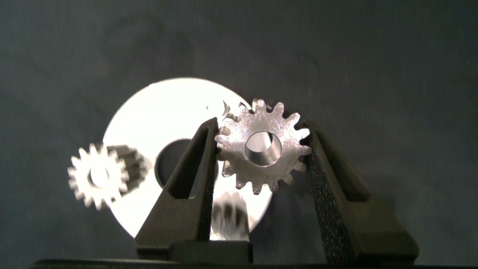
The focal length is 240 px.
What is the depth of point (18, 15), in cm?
19.8
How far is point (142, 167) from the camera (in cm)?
18.3
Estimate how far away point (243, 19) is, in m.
0.194
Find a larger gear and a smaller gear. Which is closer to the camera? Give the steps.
Larger gear: at (261, 164), depth ≈ 10.7 cm
Smaller gear: at (105, 172), depth ≈ 16.1 cm
Comparison: 10.7 < 16.1
Answer: larger gear
